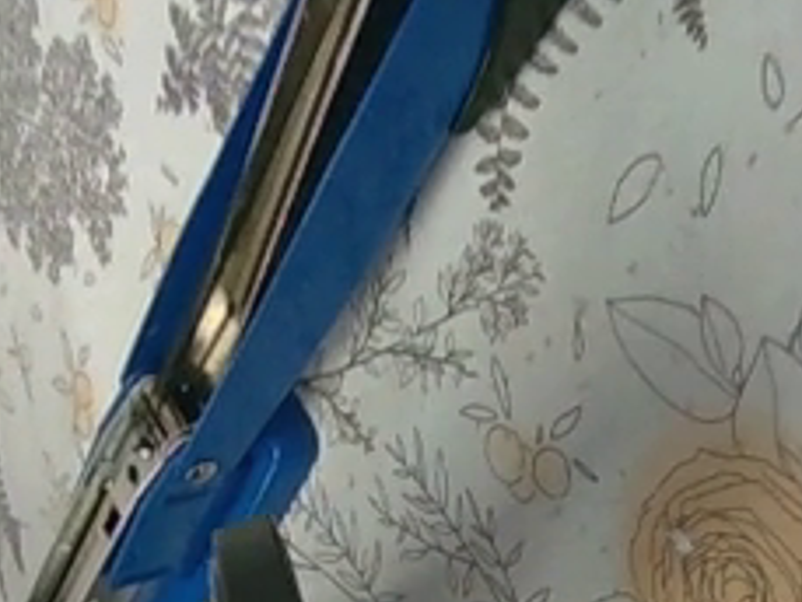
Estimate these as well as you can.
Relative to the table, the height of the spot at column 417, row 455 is 0 millimetres.
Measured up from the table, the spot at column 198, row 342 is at 25 millimetres.
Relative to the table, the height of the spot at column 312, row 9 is 28 millimetres.
